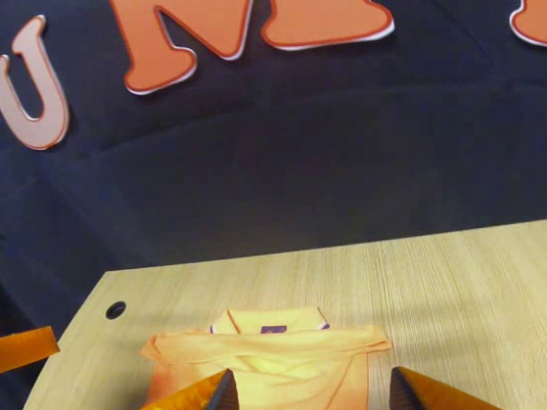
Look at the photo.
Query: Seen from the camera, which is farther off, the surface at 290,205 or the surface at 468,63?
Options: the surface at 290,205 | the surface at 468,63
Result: the surface at 290,205
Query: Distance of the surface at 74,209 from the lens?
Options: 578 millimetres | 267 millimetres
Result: 578 millimetres
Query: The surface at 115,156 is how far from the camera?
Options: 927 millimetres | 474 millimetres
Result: 474 millimetres
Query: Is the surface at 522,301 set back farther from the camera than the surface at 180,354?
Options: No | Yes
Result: No
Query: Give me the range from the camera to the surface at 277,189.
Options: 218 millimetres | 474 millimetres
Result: 474 millimetres
